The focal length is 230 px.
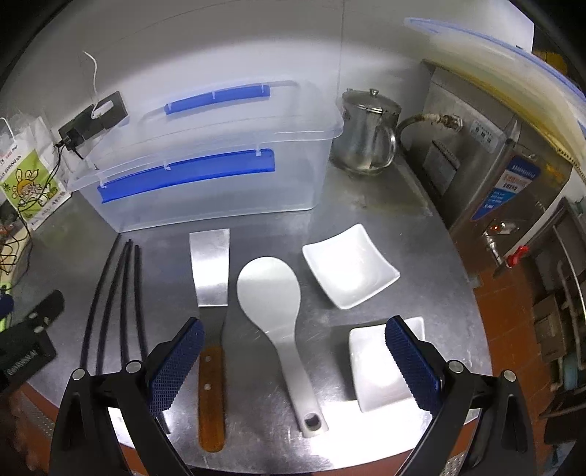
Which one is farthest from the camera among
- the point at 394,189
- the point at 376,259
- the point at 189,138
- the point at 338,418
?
the point at 189,138

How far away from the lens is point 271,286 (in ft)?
0.798

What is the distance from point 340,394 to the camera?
19.0 cm

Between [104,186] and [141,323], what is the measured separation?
0.594 ft

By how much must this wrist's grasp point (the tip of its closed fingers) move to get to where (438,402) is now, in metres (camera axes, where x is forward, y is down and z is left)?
(-0.079, 0.013, -0.048)

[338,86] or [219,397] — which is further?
[338,86]

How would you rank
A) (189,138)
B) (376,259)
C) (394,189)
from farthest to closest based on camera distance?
(189,138) → (394,189) → (376,259)

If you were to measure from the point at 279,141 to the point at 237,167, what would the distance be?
0.053 meters

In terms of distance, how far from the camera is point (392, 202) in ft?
1.075

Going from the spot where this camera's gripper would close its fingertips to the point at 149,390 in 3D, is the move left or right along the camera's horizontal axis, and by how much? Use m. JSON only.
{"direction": "left", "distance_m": 0.049}

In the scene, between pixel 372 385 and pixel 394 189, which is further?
pixel 394 189

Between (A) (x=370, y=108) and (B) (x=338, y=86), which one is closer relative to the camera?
(A) (x=370, y=108)

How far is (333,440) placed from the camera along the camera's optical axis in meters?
0.163

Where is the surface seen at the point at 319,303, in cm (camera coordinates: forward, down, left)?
(24.3, 5.6, -3.1)

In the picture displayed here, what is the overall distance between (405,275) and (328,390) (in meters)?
0.168

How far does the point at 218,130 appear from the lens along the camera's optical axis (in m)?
0.471

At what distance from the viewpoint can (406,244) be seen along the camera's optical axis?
0.940 feet

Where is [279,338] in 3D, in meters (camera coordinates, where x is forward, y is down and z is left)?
(0.217, 0.087, 0.012)

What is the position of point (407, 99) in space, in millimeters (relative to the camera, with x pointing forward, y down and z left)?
(399, -371, -280)

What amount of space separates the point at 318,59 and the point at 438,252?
16.98 inches

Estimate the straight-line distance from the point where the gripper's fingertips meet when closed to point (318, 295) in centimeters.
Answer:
12.3

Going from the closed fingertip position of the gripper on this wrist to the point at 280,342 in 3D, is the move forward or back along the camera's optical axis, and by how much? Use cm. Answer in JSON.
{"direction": "forward", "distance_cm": 8.6}

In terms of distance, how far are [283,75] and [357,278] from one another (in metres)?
0.432

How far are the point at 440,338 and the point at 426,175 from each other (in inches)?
13.70

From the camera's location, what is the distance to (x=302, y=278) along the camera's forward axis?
0.851 feet

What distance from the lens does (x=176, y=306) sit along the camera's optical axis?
242 millimetres

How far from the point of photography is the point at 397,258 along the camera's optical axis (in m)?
0.274
